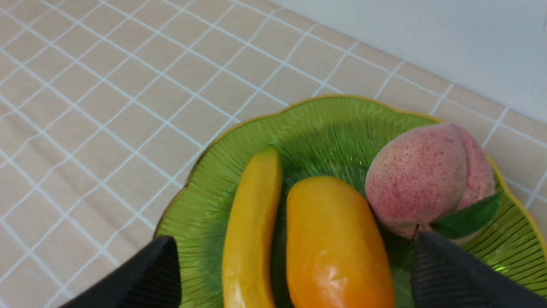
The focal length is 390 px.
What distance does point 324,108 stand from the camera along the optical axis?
0.308 m

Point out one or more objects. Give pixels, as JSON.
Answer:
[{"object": "pointed green leaf", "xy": [466, 218]}]

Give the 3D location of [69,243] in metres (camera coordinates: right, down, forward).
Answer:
(-0.145, 0.061, 0.278)

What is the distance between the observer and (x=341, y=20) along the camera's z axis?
0.356 metres

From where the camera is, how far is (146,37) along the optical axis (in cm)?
37.9

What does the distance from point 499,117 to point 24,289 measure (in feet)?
1.250

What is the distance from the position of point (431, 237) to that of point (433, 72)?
255 mm

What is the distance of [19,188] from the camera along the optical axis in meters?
0.300

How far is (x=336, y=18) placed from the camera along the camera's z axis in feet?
1.177

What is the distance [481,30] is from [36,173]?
13.73 inches

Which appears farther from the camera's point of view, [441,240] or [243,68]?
[243,68]

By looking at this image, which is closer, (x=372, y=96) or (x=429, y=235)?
(x=429, y=235)

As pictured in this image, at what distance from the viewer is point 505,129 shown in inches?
12.58

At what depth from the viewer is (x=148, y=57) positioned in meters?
0.365

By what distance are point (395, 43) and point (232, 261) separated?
0.758 feet

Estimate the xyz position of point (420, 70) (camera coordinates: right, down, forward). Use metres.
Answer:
(0.130, -0.078, 0.345)

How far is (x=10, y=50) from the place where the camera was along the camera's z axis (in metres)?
0.378

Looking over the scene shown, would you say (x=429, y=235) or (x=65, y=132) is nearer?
(x=429, y=235)
